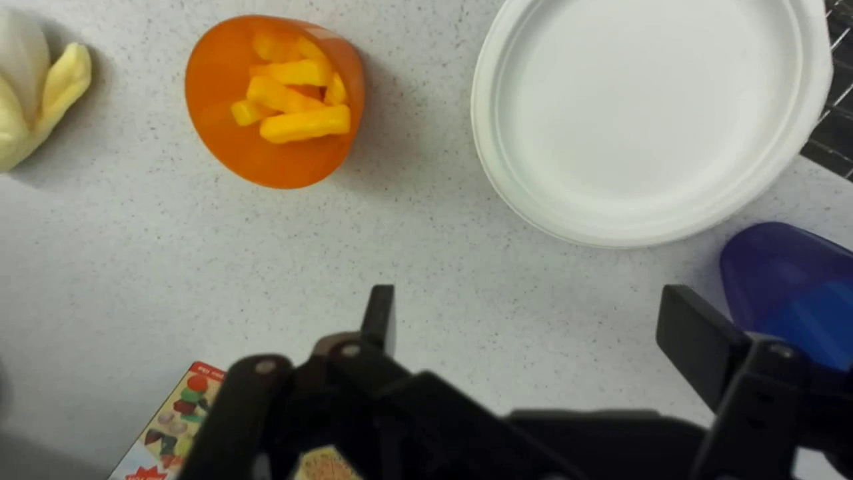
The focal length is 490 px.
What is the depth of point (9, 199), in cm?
35.7
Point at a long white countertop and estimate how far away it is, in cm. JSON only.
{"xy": [433, 247], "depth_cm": 33.8}
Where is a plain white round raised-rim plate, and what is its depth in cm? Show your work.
Location: (646, 113)
Edges: (472, 124), (817, 124)
Size in the image = 817 - 472 = 345 px
True size ≈ 18.5 cm
Depth = focal length × true size / size in the image = 490 × 18.5 / 345 = 26.3 cm
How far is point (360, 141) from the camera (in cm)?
30.4
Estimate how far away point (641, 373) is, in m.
0.373
